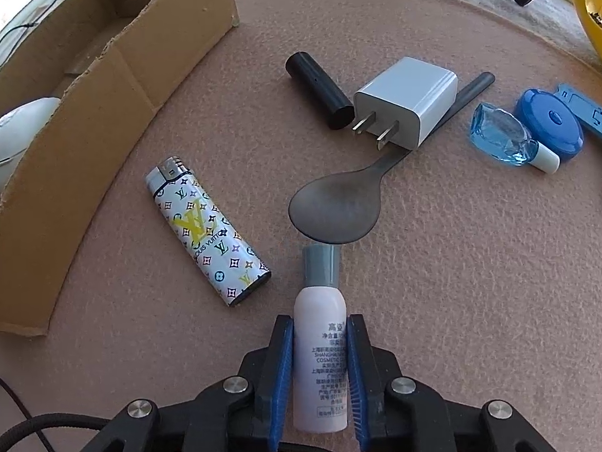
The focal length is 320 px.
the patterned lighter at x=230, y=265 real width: 2.2 cm
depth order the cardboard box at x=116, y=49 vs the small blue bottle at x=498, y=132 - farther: the small blue bottle
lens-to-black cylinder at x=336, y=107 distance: 14.3 cm
